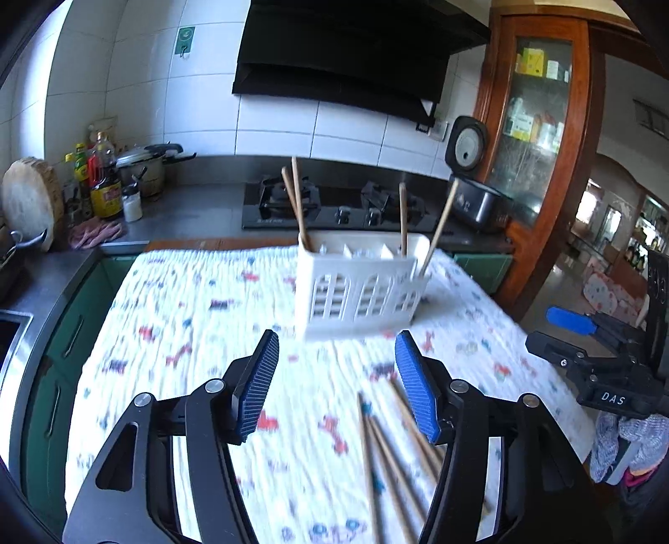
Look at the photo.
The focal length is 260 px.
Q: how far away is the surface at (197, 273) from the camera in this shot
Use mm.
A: 446 mm
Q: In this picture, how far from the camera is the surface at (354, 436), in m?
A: 0.248 m
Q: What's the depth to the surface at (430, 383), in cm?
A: 7.7 cm
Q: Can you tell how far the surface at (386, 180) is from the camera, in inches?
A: 46.8 in
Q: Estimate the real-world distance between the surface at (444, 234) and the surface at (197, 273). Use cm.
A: 81.1 cm
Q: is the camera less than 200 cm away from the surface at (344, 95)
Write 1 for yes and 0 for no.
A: 1
